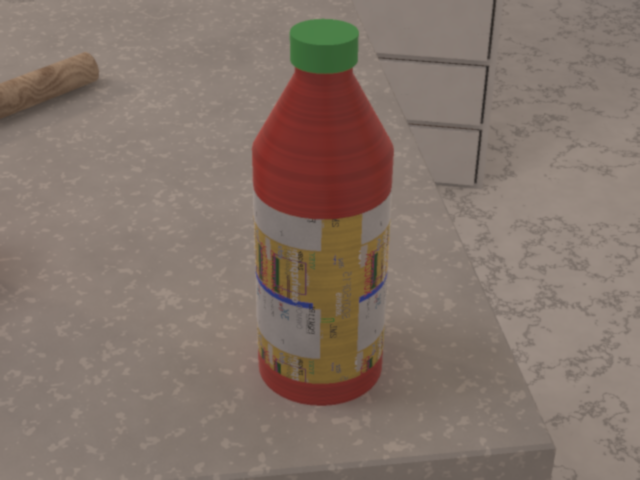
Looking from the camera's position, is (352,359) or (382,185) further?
(352,359)

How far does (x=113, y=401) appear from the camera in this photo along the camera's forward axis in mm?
523

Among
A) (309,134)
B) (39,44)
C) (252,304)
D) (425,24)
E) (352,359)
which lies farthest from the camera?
(425,24)

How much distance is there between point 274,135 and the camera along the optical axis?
458 mm

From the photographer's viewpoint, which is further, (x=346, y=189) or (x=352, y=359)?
(x=352, y=359)

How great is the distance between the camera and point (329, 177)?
44.9 centimetres

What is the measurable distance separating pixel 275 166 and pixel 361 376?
0.127 m

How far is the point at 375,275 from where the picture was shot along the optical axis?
1.612ft

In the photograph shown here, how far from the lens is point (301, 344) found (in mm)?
501

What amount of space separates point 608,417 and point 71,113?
102.8cm

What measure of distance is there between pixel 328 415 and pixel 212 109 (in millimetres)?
353

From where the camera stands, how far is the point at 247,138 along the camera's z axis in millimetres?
761

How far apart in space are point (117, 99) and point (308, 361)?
385 millimetres

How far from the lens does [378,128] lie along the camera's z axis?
1.523 ft

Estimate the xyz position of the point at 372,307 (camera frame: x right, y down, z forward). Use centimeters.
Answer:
(2.6, 3.3, 50.1)

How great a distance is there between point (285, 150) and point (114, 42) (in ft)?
1.655

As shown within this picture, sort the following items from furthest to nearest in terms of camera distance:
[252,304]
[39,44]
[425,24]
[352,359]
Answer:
1. [425,24]
2. [39,44]
3. [252,304]
4. [352,359]

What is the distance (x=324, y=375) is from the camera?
51.0 centimetres

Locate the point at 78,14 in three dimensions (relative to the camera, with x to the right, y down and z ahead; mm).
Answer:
(-226, -211, 964)

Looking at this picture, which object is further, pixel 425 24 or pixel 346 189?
pixel 425 24

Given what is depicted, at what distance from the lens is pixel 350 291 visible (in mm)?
485

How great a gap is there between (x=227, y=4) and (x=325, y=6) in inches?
3.71

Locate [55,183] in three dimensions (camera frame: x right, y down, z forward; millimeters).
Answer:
(-181, -39, 704)
